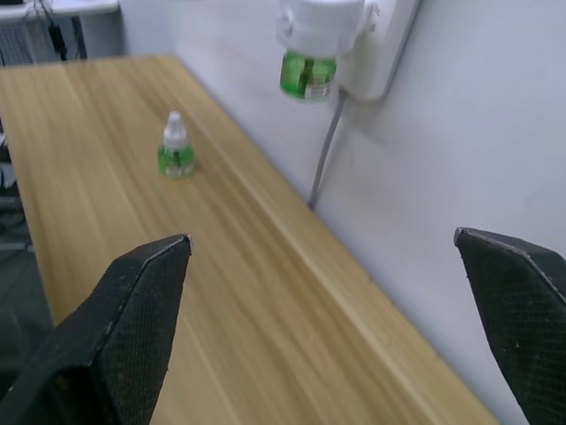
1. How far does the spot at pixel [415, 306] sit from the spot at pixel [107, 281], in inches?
About 14 inches.
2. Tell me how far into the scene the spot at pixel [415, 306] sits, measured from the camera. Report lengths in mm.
Around 386 millimetres.
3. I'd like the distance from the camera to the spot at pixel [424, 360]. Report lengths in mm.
351 millimetres or so.
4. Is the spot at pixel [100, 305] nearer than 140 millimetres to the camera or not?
yes
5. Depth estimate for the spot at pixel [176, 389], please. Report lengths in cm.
About 31 centimetres.
